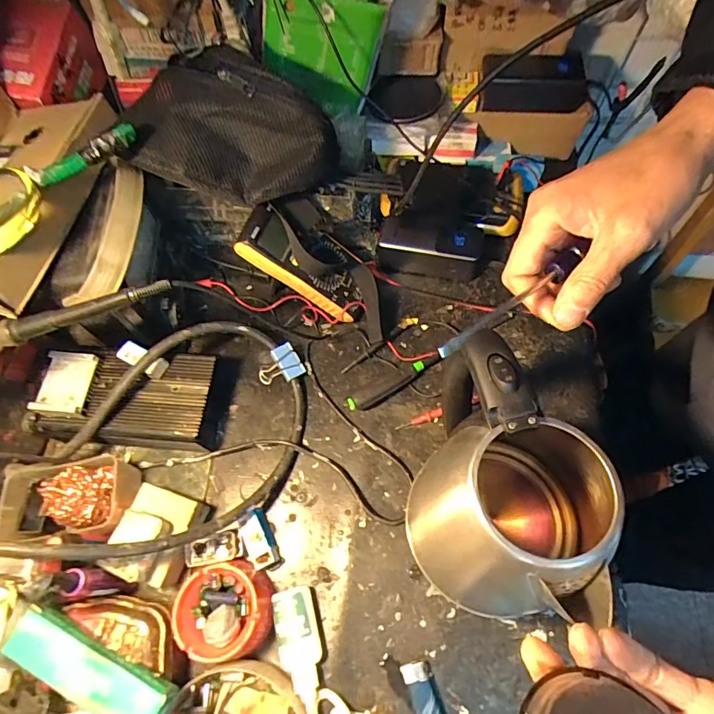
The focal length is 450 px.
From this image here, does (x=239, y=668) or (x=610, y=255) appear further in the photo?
(x=239, y=668)

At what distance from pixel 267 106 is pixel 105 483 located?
1.364 feet

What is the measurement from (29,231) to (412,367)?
1.276ft

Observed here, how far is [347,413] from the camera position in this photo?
534 millimetres

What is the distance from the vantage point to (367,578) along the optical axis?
45.0 centimetres

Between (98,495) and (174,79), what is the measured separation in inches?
16.97

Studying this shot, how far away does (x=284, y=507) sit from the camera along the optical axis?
0.49m

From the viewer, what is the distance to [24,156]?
443mm

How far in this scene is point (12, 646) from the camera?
370 millimetres

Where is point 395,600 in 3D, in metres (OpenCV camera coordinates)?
(0.038, 0.239, 0.439)

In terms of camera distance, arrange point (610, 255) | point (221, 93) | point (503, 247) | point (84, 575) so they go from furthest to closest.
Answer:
point (503, 247)
point (221, 93)
point (84, 575)
point (610, 255)

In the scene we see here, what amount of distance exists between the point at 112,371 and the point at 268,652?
1.115ft

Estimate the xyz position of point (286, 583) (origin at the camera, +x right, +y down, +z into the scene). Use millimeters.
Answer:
(-72, 231, 456)

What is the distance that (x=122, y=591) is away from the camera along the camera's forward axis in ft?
1.42

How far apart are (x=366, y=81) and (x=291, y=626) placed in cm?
60.6

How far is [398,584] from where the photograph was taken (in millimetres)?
446

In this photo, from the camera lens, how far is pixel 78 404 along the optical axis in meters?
0.48

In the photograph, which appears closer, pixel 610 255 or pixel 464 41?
pixel 610 255

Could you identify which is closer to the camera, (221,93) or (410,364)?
(221,93)

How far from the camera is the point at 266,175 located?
18.66 inches

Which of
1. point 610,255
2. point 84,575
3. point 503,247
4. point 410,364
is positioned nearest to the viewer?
point 610,255

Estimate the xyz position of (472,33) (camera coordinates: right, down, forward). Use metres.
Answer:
(0.150, -0.420, 0.581)

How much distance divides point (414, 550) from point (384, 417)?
146 millimetres
